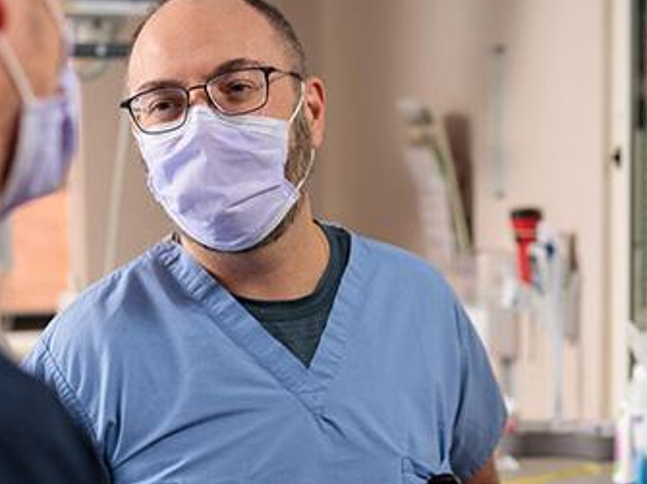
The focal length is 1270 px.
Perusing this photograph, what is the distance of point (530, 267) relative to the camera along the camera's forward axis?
2568mm

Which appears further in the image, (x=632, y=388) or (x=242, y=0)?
(x=632, y=388)

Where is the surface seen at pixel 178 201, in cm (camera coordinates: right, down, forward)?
(-15, -4, 138)

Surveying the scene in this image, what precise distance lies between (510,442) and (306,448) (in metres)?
0.98

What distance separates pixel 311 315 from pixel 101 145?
2162 mm

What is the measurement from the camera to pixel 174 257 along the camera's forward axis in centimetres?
144

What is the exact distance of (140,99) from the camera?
1.42 m

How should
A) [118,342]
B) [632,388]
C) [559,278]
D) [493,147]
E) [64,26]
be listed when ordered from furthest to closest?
[493,147] → [559,278] → [632,388] → [118,342] → [64,26]

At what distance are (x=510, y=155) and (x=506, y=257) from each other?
23 cm

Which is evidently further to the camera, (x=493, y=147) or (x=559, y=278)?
(x=493, y=147)

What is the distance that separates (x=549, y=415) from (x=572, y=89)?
682mm

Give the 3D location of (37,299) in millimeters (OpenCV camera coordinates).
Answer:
(-1324, 268, 6030)

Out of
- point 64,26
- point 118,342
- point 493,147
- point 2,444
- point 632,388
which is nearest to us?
point 2,444

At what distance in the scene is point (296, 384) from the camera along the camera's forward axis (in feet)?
4.41

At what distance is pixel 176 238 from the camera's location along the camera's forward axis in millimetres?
1487

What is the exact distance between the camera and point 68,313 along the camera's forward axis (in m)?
1.39

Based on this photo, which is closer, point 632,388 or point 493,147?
point 632,388

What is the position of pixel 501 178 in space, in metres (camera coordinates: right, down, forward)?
(0.41, -0.15, 2.91)

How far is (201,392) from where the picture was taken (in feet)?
4.33

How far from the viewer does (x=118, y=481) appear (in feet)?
4.33

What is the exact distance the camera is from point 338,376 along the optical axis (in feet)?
4.47

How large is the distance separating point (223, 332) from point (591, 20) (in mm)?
1366

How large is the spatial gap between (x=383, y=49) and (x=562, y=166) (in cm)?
132
